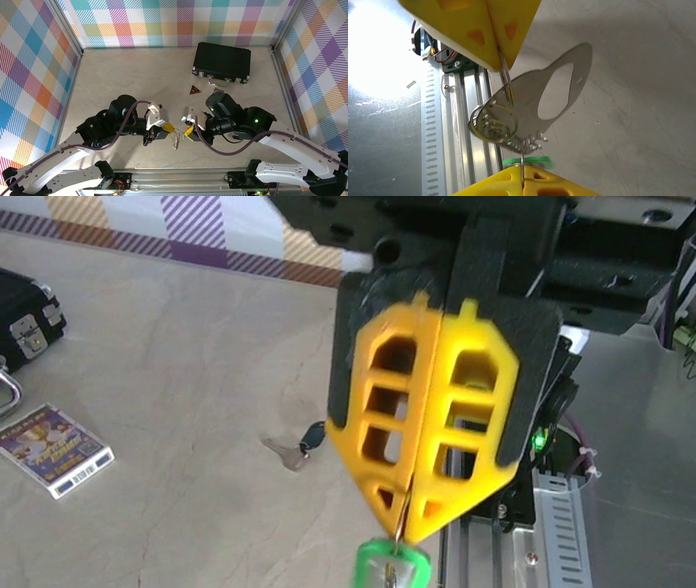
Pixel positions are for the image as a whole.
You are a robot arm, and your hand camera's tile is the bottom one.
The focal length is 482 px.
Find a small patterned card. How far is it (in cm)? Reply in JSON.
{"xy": [55, 450], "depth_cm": 42.0}
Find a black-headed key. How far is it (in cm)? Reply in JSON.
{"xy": [310, 439], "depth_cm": 47.7}
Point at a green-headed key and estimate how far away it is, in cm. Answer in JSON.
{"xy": [391, 577], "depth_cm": 10.5}
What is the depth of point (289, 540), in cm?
41.3
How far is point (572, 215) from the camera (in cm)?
11.0
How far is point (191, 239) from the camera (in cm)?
71.7
